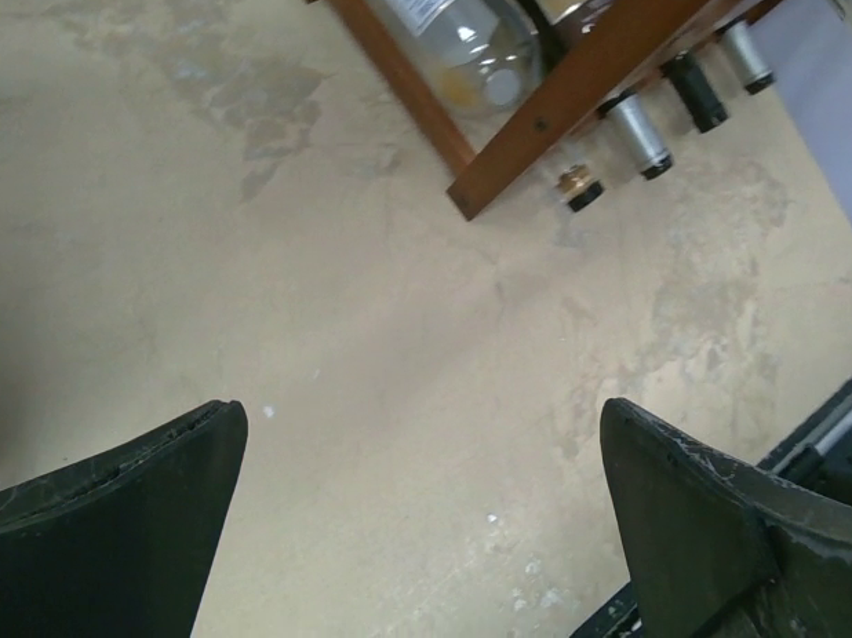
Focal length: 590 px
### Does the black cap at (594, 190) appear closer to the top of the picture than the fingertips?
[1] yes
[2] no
[1]

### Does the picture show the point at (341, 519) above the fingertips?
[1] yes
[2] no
[2]

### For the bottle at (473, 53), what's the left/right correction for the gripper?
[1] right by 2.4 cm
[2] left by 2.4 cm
[1]

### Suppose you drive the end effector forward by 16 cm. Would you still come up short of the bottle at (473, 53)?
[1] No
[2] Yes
[2]

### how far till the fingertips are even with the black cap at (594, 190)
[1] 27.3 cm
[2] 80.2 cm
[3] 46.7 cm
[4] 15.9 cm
[1]

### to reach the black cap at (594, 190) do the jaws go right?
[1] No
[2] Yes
[2]

